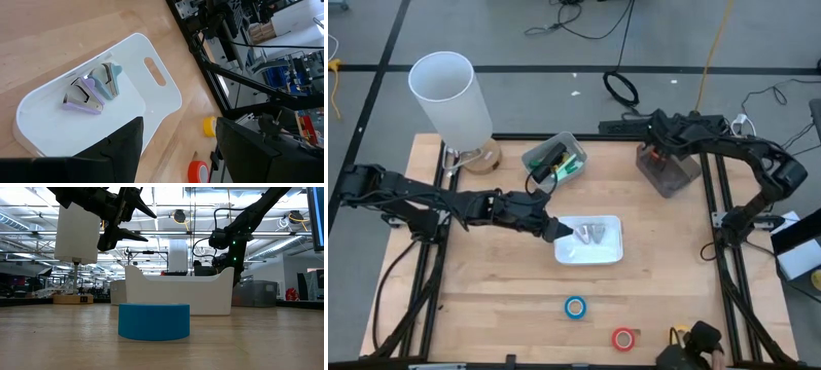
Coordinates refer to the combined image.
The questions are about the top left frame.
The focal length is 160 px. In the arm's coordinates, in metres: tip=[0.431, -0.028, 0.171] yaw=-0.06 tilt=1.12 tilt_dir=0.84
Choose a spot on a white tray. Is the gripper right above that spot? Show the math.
White tray: pixel (162, 96)
Where the gripper would land: (65, 143)
Gap right in the image: about 0.124 m
Gap up in the image: about 0.093 m
Image right, in the arm's axes = (cos(yaw), sin(yaw)) = (cos(-0.06), sin(-0.06)) = (0.998, -0.060)
Image up, in the arm's axes = (-sin(yaw), cos(yaw)) = (0.060, 0.998)
Move = gap right * image right + gap up * image up = 0.124 * (0.998, -0.060) + 0.093 * (0.060, 0.998) = (0.129, 0.085) m
New position = tip + move = (0.431, -0.028) + (0.129, 0.085) = (0.560, 0.057) m
Distance to move = sqrt(0.129^2 + 0.085^2) = 0.154 m
Lined up (within 0.02 m)? 0.154 >= 0.02, so no
